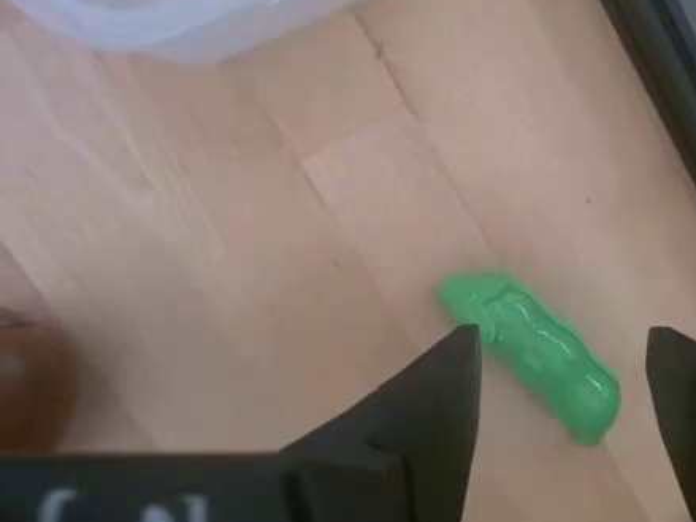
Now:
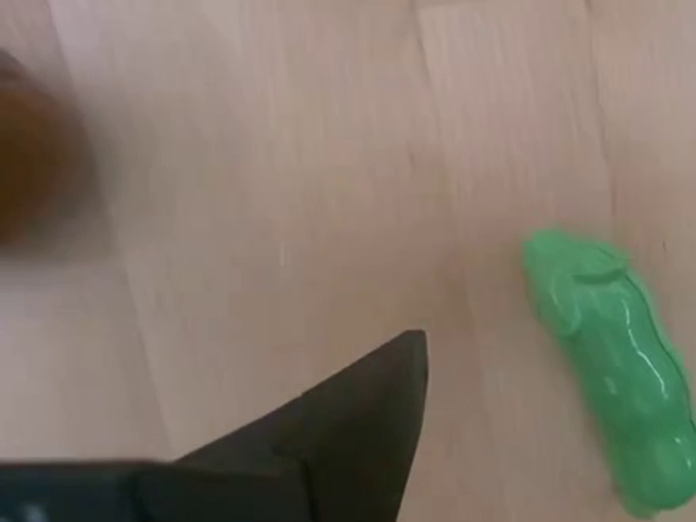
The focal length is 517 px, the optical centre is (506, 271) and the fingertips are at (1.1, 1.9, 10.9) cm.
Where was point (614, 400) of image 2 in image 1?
[540, 372]
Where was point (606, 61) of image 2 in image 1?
[442, 146]
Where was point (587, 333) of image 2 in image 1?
[503, 335]
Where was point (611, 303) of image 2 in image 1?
[511, 309]
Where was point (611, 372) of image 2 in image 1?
[531, 355]
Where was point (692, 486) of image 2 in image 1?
[613, 407]
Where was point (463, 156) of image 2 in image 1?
[371, 247]
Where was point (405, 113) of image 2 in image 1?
[318, 234]
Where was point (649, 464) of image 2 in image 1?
[580, 404]
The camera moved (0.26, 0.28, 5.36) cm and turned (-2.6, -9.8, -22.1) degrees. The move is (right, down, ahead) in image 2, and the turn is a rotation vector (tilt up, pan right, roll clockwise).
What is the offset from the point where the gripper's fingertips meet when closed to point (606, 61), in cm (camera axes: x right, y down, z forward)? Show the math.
Match in image 1: (442, 146)
Lens distortion: small
With the camera's turn undone = (442, 146) rotated by (2.6, 9.8, 22.1) degrees = (585, 123)
Shift in y = 123 - 61 = 62 px
Pixels from centre = 123 - 271 = -148 px
Depth = (focal length * move down - pixels from centre * move ahead) / shift = (517 * 0.28 - (-148) * 5.36) / 62 = (144.76 - (-793.28)) / 62 = 938.04 / 62 = 15.1 cm
Right of the camera = (x - centre x) * depth / focal length = (606 - 506) * 15.1 / 517 = 2.9 cm
Down from the camera = (y - centre y) * depth / focal length = (61 - 271) * 15.1 / 517 = -6.1 cm
Offset = (right, down, depth) - fingertips = (2.9, -6.1, 15.1) - (1.1, 1.9, 10.9) = (1.8, -8.0, 4.2) cm
Between the fingers? no
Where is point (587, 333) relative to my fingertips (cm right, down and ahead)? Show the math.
Match in image 1: (503, 335)
Lens distortion: small
With the camera's turn undone = (503, 335) rotated by (2.6, 9.8, 22.1) degrees = (570, 323)
Shift in x = 570 - 587 = -17 px
Pixels from centre = 570 - 506 = 64 px
Depth = (focal length * move right - pixels from centre * move ahead) / shift = (517 * 0.26 - 64 * 5.36) / (-17) = (134.42 - 343.04) / (-17) = -208.62 / (-17) = 12.3 cm
Right of the camera = (x - centre x) * depth / focal length = (587 - 506) * 12.3 / 517 = 1.9 cm
Down from the camera = (y - centre y) * depth / focal length = (333 - 271) * 12.3 / 517 = 1.5 cm
Offset = (right, down, depth) - fingertips = (1.9, 1.5, 12.3) - (1.1, 1.9, 10.9) = (0.8, -0.4, 1.4) cm
Between the fingers? maybe
